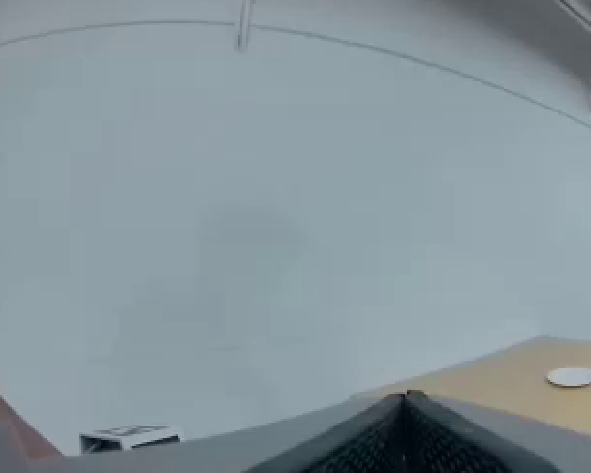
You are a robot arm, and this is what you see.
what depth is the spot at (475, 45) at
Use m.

1.207

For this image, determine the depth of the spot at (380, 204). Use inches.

39.2

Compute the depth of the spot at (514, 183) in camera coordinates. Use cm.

109.1

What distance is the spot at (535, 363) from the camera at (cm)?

71.1

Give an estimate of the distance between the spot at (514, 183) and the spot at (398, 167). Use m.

0.633

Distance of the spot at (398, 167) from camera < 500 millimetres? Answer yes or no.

No

